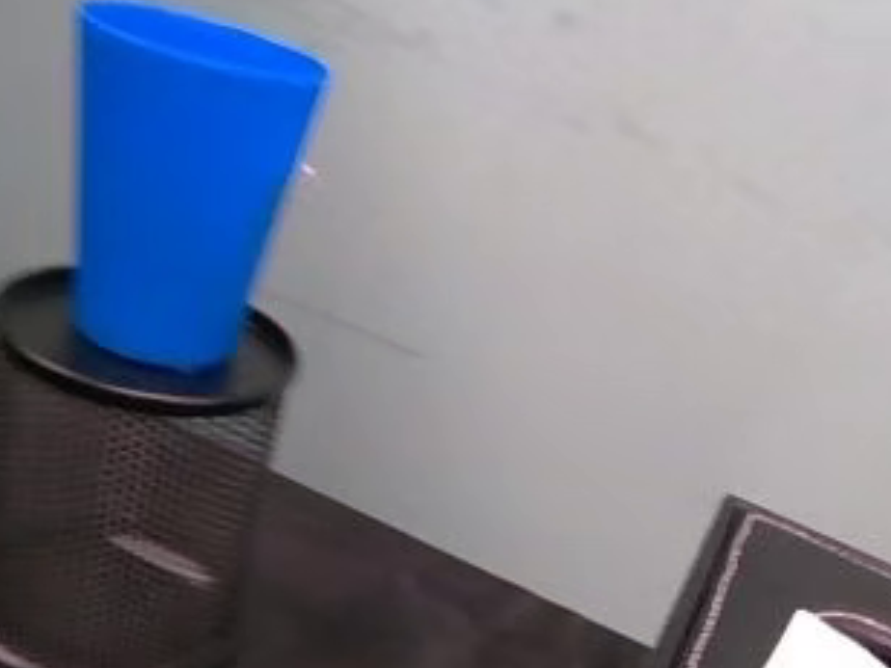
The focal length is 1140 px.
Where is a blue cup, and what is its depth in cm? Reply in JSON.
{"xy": [195, 108], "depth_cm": 26.4}
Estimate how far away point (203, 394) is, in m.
0.291
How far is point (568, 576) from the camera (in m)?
0.794
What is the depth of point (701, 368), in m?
0.707
